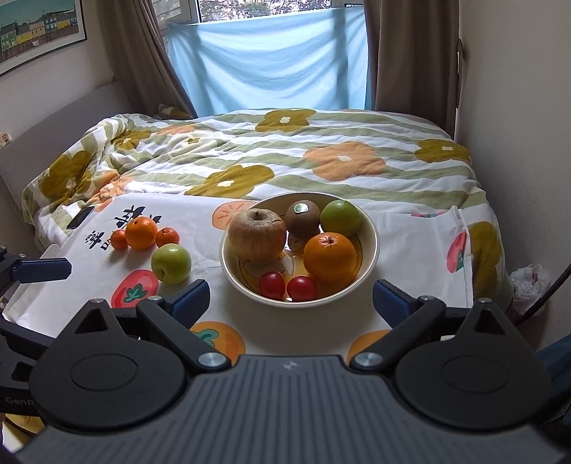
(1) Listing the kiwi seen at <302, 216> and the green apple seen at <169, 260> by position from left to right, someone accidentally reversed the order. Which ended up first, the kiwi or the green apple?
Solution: the kiwi
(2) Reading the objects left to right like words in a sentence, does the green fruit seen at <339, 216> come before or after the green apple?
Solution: after
